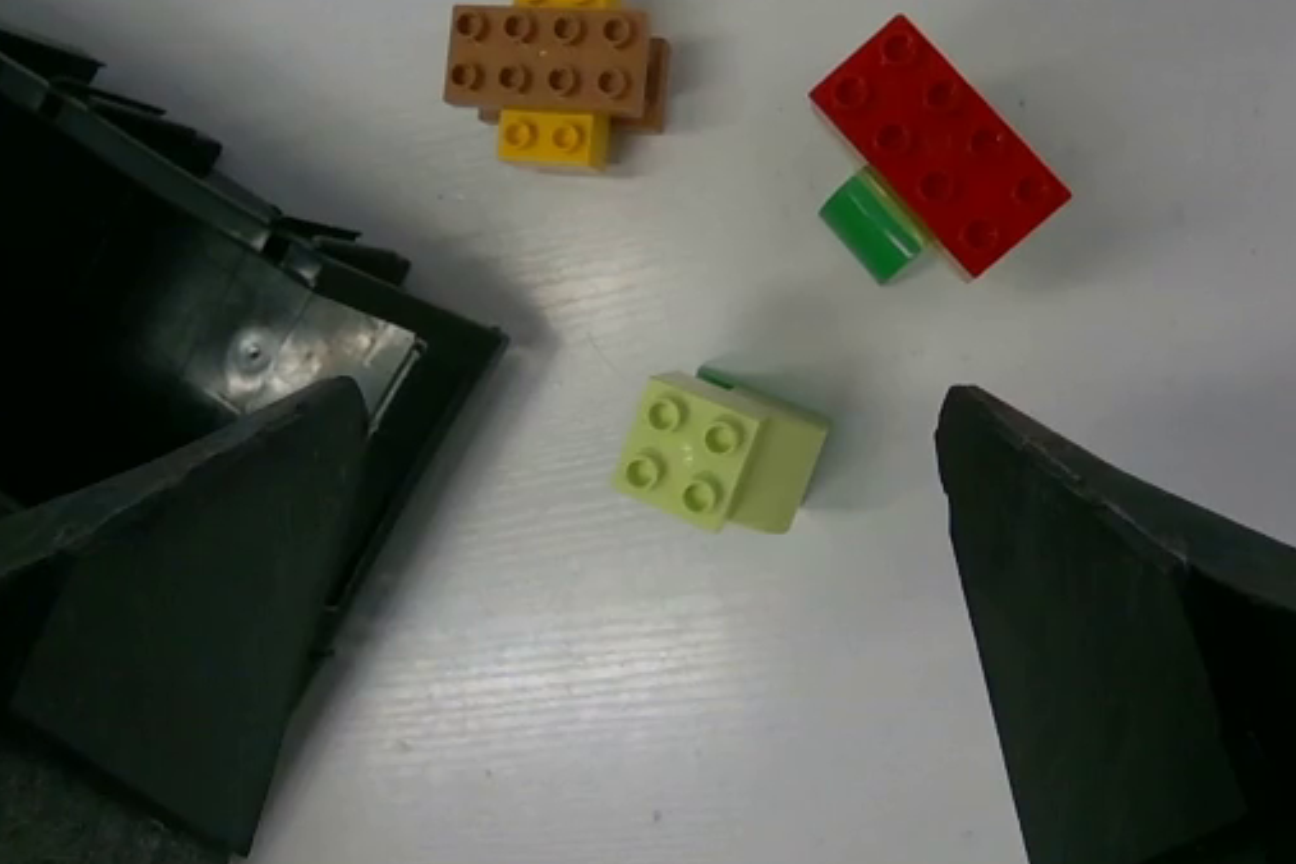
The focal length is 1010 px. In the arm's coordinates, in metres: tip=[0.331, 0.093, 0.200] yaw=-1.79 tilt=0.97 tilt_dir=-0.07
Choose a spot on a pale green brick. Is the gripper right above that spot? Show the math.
Pale green brick: pixel (722, 451)
Where the gripper would land: (798, 384)
Error right in the image ≈ -0.012 m
Error up in the image ≈ -0.016 m
Image right, in the arm's axes = (cos(yaw), sin(yaw)) = (cos(-1.79), sin(-1.79)) = (-0.217, -0.976)
Image up, in the arm's axes = (-sin(yaw), cos(yaw)) = (0.976, -0.217)
Move = error right × image right + error up × image up = -0.012 × (-0.217, -0.976) + (-0.016) × (0.976, -0.217) = (-0.013, 0.015) m
Target = tip + move = (0.331, 0.093) + (-0.013, 0.015) = (0.318, 0.108) m
Length of the move = √((-0.013)² + 0.015²) = 0.01985 m
Lined up (within 0.02 m)? 0.01985 < 0.02, so yes
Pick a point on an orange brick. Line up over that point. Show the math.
Orange brick: pixel (555, 65)
Where the gripper would land: (798, 384)
Error right in the image ≈ -0.069 m
Error up in the image ≈ 0.098 m
Image right, in the arm's axes = (cos(yaw), sin(yaw)) = (cos(-1.79), sin(-1.79)) = (-0.217, -0.976)
Image up, in the arm's axes = (-sin(yaw), cos(yaw)) = (0.976, -0.217)
Move = error right × image right + error up × image up = -0.069 × (-0.217, -0.976) + 0.098 × (0.976, -0.217) = (0.111, 0.046) m
Target = tip + move = (0.331, 0.093) + (0.111, 0.046) = (0.442, 0.139) m
Length of the move = √(0.111² + 0.046²) = 0.120 m
Lined up to begin with (within 0.02 m)? 0.120 ≥ 0.02, so no
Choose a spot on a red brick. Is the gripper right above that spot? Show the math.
Red brick: pixel (944, 144)
Where the gripper would land: (798, 384)
Error right in the image ≈ 0.046 m
Error up in the image ≈ 0.060 m
Image right, in the arm's axes = (cos(yaw), sin(yaw)) = (cos(-1.79), sin(-1.79)) = (-0.217, -0.976)
Image up, in the arm's axes = (-sin(yaw), cos(yaw)) = (0.976, -0.217)
Move = error right × image right + error up × image up = 0.046 × (-0.217, -0.976) + 0.060 × (0.976, -0.217) = (0.049, -0.058) m
Target = tip + move = (0.331, 0.093) + (0.049, -0.058) = (0.380, 0.035) m
Length of the move = √(0.049² + (-0.058)²) = 0.076 m
Lined up (within 0.02 m)? 0.076 ≥ 0.02, so no
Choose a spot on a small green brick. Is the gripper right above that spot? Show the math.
Small green brick: pixel (872, 226)
Where the gripper would land: (798, 384)
Error right in the image ≈ 0.025 m
Error up in the image ≈ 0.049 m
Image right, in the arm's axes = (cos(yaw), sin(yaw)) = (cos(-1.79), sin(-1.79)) = (-0.217, -0.976)
Image up, in the arm's axes = (-sin(yaw), cos(yaw)) = (0.976, -0.217)
Move = error right × image right + error up × image up = 0.025 × (-0.217, -0.976) + 0.049 × (0.976, -0.217) = (0.042, -0.035) m
Target = tip + move = (0.331, 0.093) + (0.042, -0.035) = (0.373, 0.058) m
Length of the move = √(0.042² + (-0.035)²) = 0.055 m
Lined up (within 0.02 m)? 0.055 ≥ 0.02, so no
